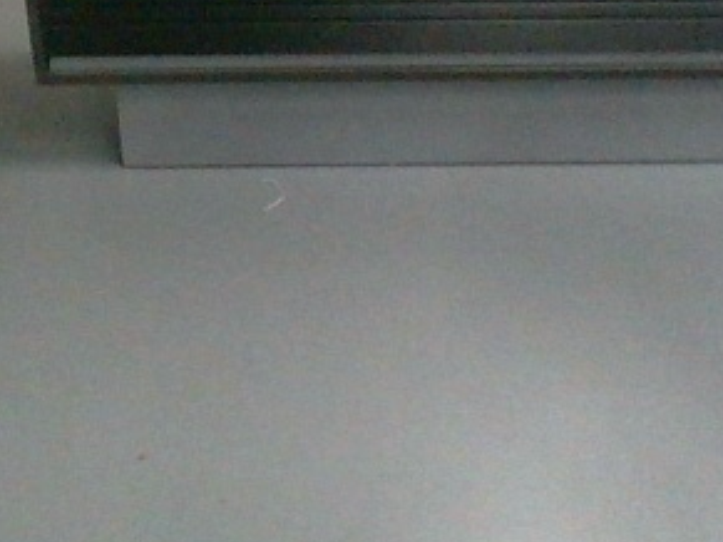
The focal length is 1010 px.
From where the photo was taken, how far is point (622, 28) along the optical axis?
4.153 ft

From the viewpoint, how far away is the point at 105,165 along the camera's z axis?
4.516 ft

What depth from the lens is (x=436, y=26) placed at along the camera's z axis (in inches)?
48.92

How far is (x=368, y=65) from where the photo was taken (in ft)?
4.127

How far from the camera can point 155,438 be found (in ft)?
2.999
